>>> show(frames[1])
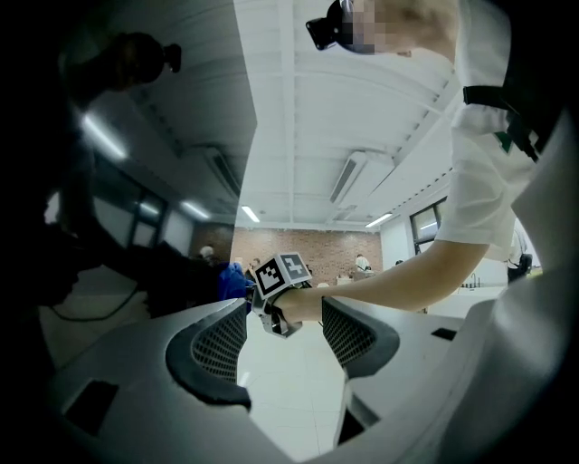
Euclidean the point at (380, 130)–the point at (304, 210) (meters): 3.14
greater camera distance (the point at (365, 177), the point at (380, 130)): point at (365, 177)
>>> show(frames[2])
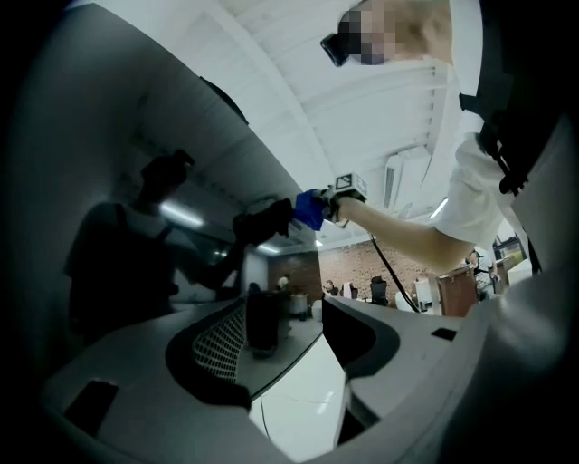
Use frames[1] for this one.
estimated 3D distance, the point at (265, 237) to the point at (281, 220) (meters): 0.91
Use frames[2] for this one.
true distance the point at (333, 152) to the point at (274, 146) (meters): 0.88
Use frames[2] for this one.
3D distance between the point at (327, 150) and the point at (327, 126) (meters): 0.39
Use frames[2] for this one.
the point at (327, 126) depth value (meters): 1.46
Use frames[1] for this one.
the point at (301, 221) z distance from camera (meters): 5.34
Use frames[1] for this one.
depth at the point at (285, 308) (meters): 0.23
